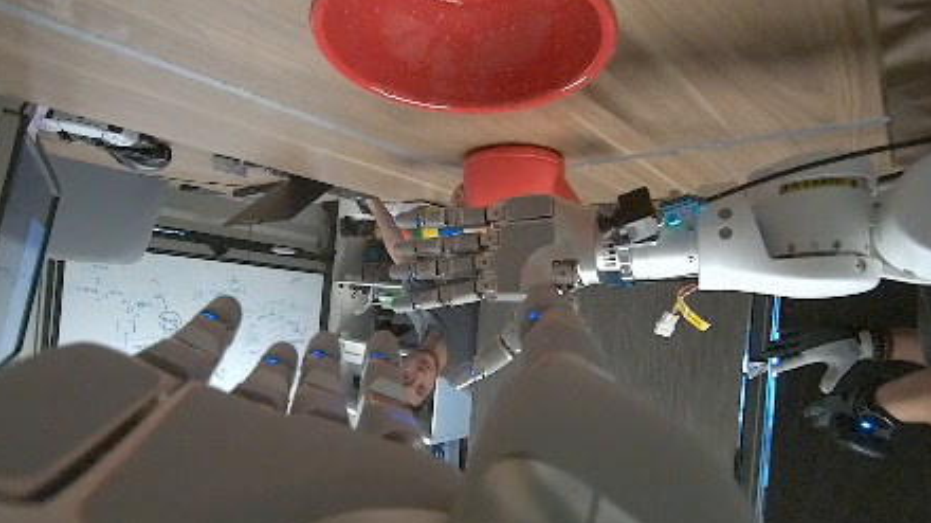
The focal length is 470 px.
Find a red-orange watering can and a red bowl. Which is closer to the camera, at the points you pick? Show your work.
Red-orange watering can: pixel (517, 176), depth ≈ 57.2 cm
Red bowl: pixel (462, 15), depth ≈ 30.2 cm
Compare the depths: 30.2 < 57.2
Closer to the camera: red bowl
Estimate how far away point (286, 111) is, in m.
0.528
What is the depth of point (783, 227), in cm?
31.2
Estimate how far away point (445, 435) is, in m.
2.126
